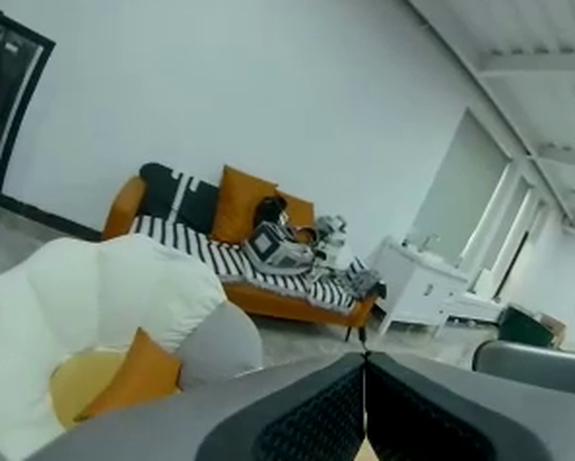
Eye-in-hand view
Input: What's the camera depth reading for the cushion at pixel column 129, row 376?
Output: Approximately 0.75 meters.
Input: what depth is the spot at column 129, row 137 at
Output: I'd estimate 1.79 meters.
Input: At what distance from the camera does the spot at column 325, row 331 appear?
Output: That's 2.20 meters.
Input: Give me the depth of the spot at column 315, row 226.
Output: It's roughly 2.29 meters from the lens.
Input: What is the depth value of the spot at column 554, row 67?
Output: I'd say 1.52 meters.
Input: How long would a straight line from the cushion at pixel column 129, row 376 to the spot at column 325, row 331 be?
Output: Roughly 1.66 meters.
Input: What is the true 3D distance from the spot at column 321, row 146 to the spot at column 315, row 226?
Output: roughly 0.63 meters
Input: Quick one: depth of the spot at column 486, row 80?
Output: Its depth is about 2.32 meters.
